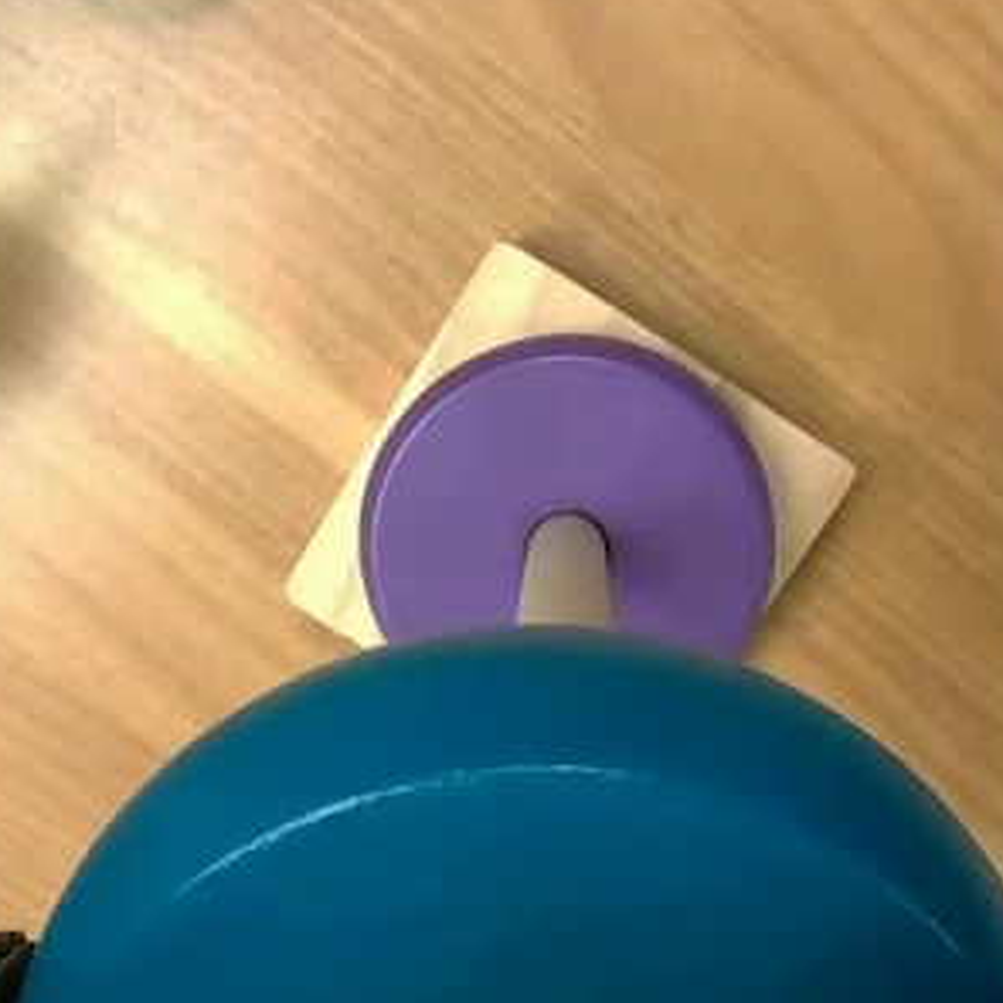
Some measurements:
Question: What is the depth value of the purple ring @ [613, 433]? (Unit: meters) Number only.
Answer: 0.237

